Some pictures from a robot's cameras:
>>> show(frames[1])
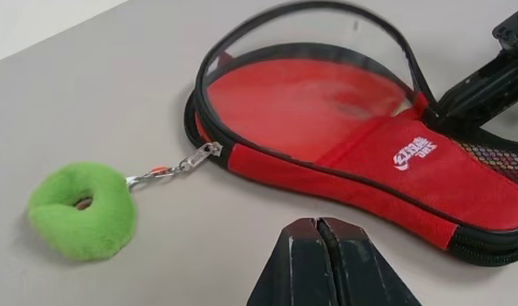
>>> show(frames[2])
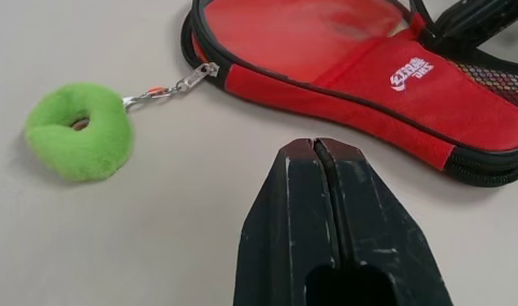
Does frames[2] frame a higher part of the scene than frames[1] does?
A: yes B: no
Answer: B
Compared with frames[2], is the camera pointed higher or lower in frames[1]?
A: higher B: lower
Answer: A
